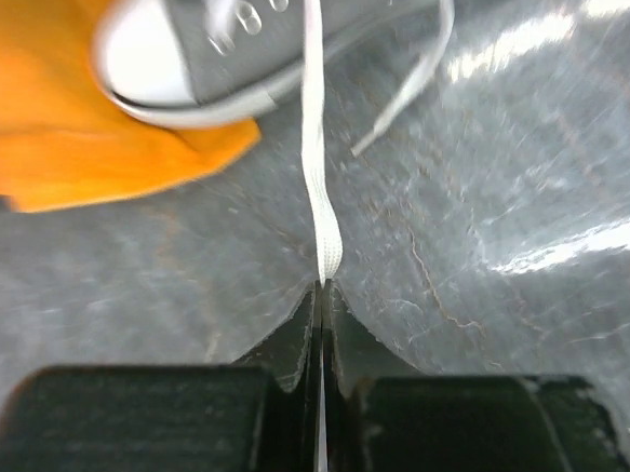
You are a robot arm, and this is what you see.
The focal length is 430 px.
The grey sneaker at <193, 43> sits 19.7 cm from the camera.
The surface at <34, 142> sits 22.0 cm from the camera.
The table at <495, 336> sits 21.6 cm from the camera.
